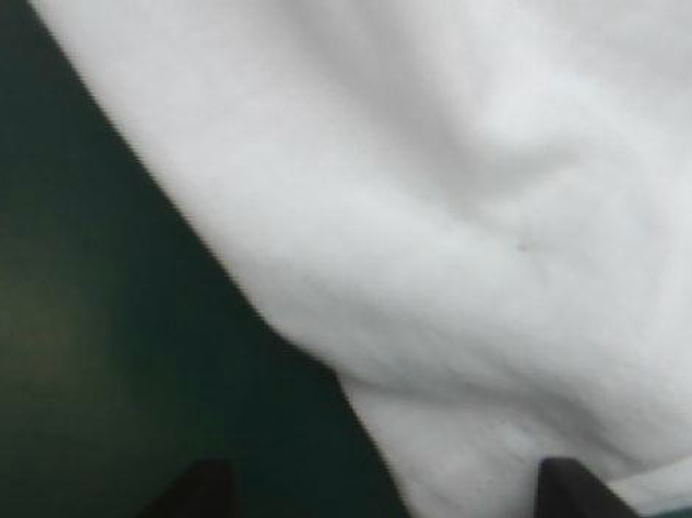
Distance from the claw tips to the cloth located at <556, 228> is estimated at 2.2 in.
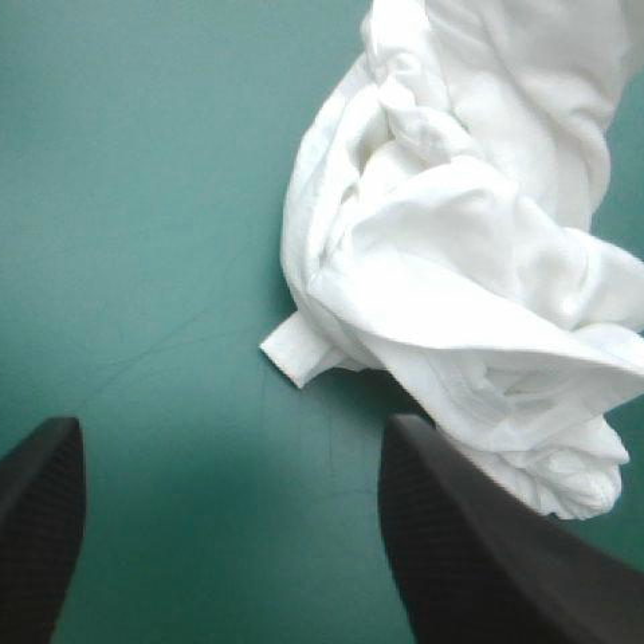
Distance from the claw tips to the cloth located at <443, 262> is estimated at 5.8 in.
